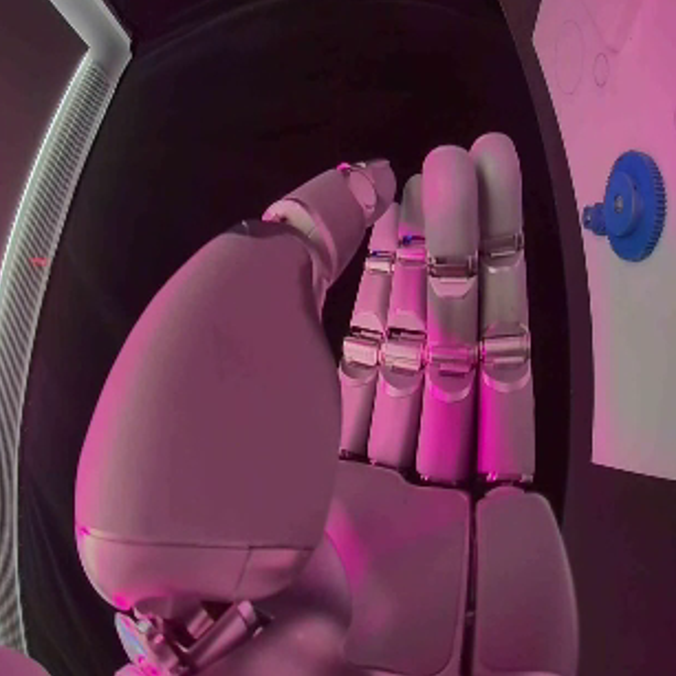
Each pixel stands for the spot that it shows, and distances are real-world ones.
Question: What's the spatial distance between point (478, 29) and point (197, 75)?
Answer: about 956 mm

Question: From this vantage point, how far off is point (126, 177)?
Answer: about 870 mm

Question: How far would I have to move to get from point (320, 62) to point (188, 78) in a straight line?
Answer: about 599 mm

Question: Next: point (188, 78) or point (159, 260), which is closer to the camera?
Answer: point (159, 260)

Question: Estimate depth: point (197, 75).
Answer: about 837 mm

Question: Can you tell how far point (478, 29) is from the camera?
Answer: about 543 mm

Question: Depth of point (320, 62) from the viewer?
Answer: about 655 mm

